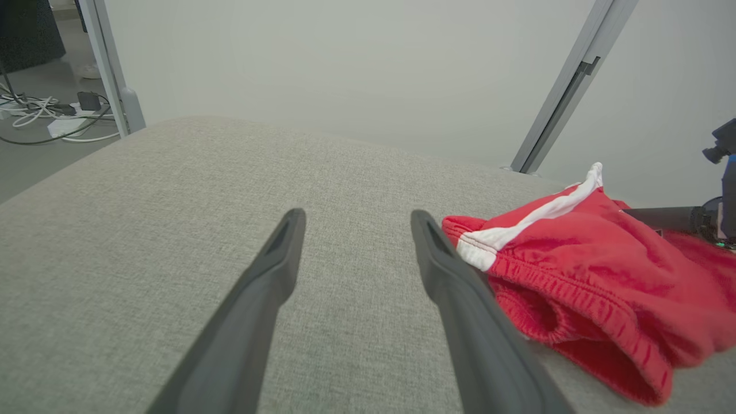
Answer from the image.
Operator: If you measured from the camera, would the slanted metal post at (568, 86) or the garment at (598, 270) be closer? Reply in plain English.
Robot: Looks like the garment.
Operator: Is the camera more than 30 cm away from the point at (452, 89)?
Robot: yes
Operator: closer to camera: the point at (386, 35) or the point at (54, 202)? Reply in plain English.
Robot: The point at (54, 202) is closer to the camera.
